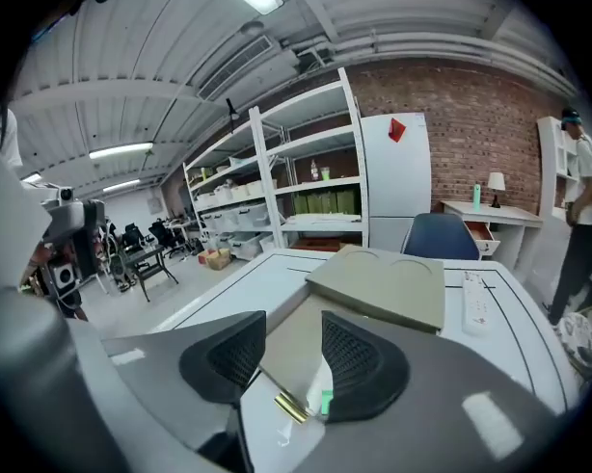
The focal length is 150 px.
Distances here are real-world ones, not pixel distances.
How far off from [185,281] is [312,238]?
7.037ft

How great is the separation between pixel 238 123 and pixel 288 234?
221.7 centimetres

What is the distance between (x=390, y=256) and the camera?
30.9 centimetres

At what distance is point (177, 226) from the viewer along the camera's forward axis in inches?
129.91

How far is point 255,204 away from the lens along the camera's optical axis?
188.3 cm

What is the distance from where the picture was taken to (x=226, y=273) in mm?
2080

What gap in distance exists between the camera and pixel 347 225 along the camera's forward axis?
136.5cm

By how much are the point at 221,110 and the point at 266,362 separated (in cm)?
356.8

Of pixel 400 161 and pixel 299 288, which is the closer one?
pixel 299 288

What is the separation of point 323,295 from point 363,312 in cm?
8.6

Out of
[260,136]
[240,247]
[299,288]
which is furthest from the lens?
[240,247]

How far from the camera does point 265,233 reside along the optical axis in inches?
85.86

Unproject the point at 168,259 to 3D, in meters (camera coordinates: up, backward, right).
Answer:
(-0.592, -3.015, -3.312)

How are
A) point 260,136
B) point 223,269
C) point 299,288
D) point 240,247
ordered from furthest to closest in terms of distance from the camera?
point 223,269 > point 240,247 > point 260,136 > point 299,288

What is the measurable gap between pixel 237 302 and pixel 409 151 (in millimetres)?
1448

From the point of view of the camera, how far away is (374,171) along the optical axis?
1093mm

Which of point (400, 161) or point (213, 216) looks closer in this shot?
point (400, 161)

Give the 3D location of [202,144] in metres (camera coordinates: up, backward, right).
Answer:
(2.214, -2.761, -2.184)

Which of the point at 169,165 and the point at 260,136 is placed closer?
the point at 260,136

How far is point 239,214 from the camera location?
1785mm

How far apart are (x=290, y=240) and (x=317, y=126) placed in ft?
5.44

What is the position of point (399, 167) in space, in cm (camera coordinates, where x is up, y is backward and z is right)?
(56.2, -98.3, 83.9)

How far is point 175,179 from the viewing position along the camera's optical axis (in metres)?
3.87
